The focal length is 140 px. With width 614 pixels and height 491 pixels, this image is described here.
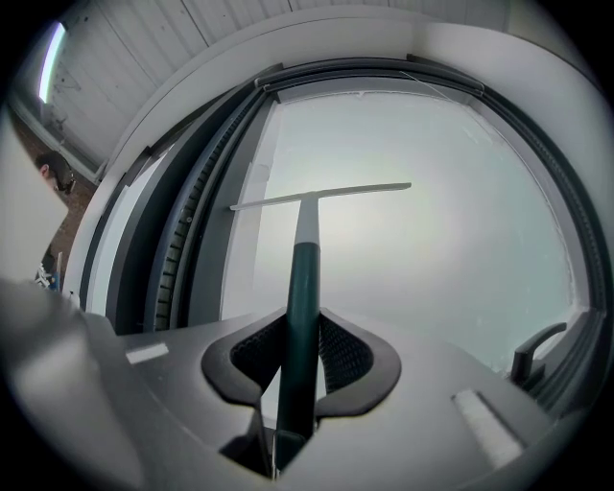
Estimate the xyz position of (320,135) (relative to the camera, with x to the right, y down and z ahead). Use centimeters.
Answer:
(2.8, -21.5, 25.5)

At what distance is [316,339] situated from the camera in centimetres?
8.6

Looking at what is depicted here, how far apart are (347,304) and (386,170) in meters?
0.20

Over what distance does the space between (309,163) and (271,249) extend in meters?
0.16

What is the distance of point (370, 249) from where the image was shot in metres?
0.15

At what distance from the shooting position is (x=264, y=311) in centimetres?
15.3

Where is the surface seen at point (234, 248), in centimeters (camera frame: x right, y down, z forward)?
(-10.2, 1.0, 19.1)

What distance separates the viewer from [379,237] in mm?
158

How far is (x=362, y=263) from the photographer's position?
0.15 metres

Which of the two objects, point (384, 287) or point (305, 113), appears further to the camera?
point (305, 113)

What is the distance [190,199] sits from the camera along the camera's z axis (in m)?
0.14

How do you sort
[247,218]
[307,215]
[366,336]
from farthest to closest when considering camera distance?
[247,218] → [307,215] → [366,336]

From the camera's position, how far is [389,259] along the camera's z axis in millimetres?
146

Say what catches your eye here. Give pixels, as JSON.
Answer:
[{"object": "blade", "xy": [321, 195]}]

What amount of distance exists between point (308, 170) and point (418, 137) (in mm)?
235

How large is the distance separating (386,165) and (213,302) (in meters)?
0.31

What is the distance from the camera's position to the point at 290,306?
0.10m

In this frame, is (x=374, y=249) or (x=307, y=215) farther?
(x=374, y=249)
